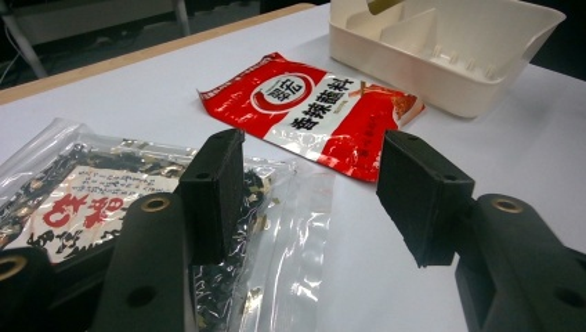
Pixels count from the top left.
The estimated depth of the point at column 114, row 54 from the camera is 178.0 cm.
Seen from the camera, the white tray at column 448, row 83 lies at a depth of 31.6 cm.
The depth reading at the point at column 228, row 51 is 42.7 cm.
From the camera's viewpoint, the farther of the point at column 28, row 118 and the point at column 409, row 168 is the point at column 28, row 118.
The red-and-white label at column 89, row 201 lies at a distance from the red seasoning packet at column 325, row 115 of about 21.8 cm.
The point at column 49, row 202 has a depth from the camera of 21.1 cm.
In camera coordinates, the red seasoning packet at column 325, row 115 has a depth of 31.0 cm.
